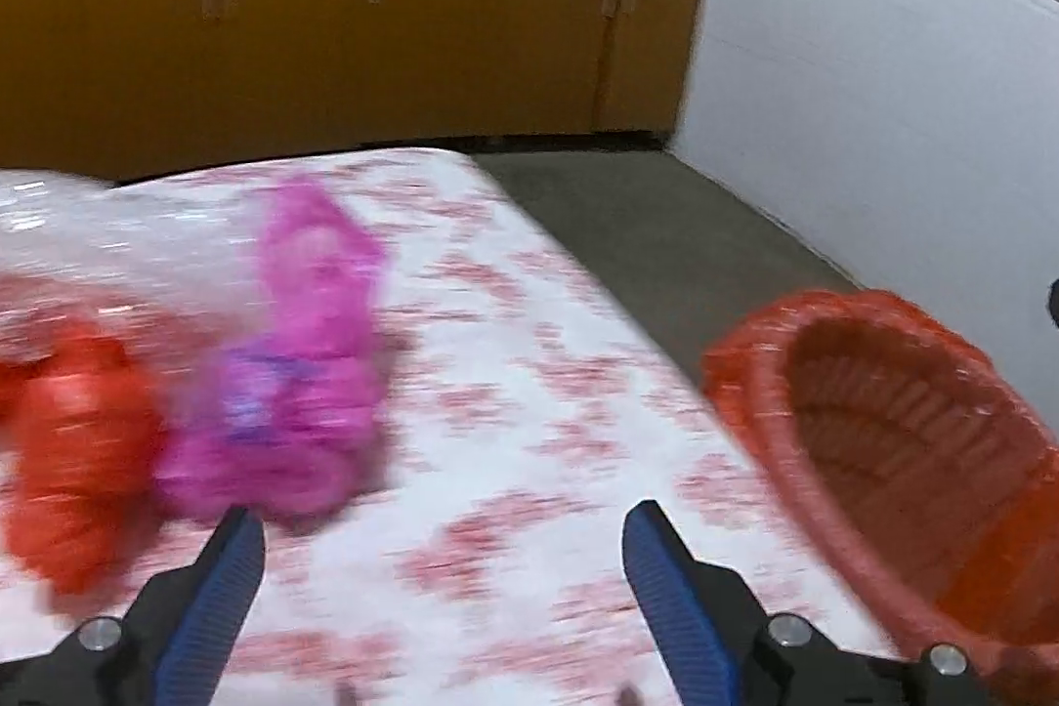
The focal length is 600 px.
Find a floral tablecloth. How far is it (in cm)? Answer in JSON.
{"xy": [450, 586], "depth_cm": 18.8}
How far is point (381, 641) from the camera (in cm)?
17.1
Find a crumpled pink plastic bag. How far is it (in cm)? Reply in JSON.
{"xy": [304, 371], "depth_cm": 20.7}
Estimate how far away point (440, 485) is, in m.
0.221
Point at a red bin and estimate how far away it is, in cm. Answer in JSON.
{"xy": [929, 469], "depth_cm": 34.9}
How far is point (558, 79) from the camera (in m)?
1.713
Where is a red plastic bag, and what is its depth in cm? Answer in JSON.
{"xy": [79, 449], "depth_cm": 16.8}
